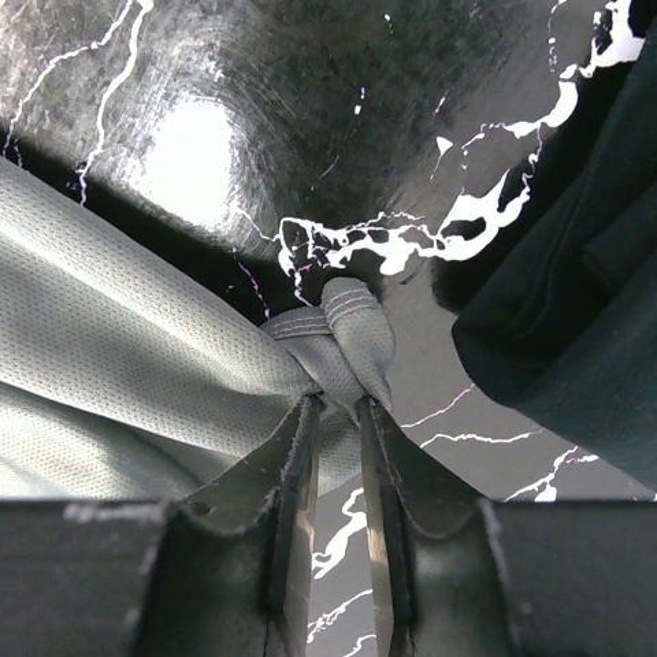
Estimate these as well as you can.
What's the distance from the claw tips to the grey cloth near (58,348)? Roughly 2.9 inches
